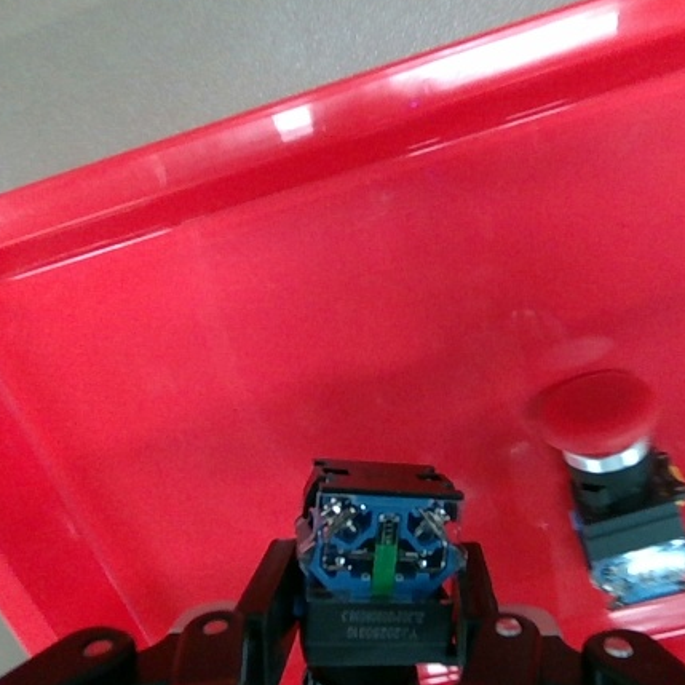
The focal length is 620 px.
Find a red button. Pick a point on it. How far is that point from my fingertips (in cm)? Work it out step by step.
Where the fingertips would meet: pixel (374, 574), depth ≈ 16.4 cm
Red button: pixel (597, 412), depth ≈ 21.6 cm
Forward = object depth − fingertip depth = 21.6 − 16.4 = 5.2 cm
Right of the fingertips ≈ 7.5 cm
Down from the fingertips ≈ -3.7 cm
Straight-line distance = √(forward² + right² + down²) = √(5.2² + 7.5² + (-3.7)²) = 9.8 cm
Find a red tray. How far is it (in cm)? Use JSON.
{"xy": [655, 181], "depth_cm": 19.6}
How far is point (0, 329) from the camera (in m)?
0.224
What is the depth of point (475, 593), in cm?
13.2
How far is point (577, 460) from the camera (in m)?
0.216
